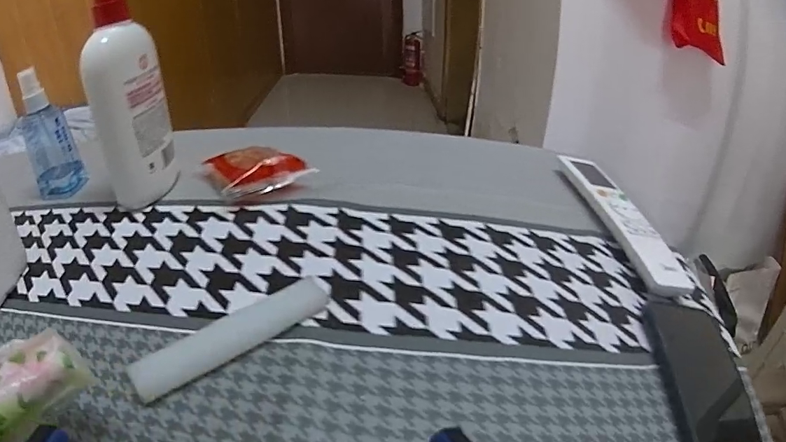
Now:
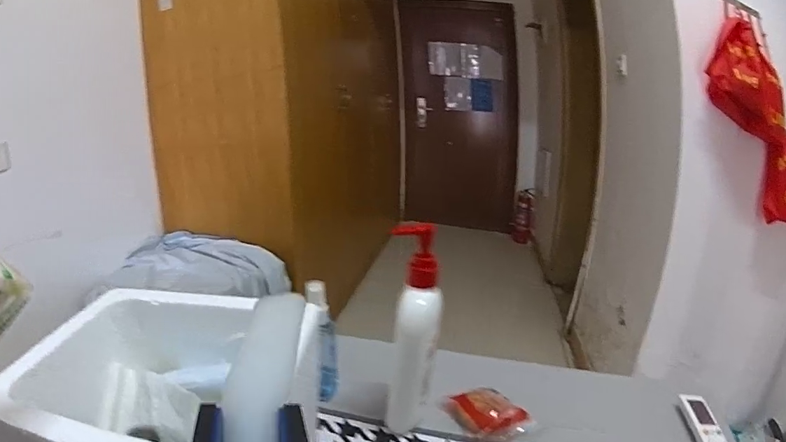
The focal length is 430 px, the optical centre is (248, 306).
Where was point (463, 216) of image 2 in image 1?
[349, 64]
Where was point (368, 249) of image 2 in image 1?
[243, 102]
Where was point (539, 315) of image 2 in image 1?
hidden
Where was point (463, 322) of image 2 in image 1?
hidden
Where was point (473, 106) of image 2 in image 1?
out of view
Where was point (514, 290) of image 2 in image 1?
[404, 128]
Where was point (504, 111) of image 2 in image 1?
out of view
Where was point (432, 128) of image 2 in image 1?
out of view
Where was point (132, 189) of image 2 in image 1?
out of view
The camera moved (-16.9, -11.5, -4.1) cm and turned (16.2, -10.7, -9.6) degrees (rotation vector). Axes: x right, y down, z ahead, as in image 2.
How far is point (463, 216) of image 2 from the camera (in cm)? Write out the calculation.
In image 1: (349, 64)
Lens distortion: too large to triangulate
Estimated depth ≈ 341.5 cm
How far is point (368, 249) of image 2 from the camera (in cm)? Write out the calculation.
In image 1: (243, 102)
Lens distortion: too large to triangulate
Estimated depth ≈ 262.8 cm
